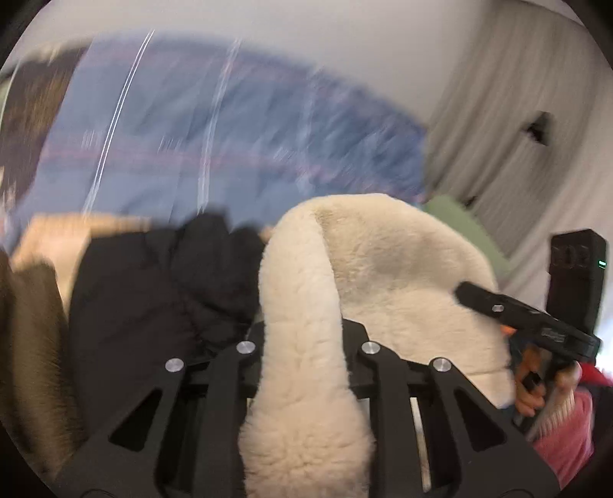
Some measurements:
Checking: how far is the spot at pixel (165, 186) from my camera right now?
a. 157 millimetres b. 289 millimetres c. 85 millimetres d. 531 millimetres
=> d
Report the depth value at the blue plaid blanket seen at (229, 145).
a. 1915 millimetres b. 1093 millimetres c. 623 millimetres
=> c
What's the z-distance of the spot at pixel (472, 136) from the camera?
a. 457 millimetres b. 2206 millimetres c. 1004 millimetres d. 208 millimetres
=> c
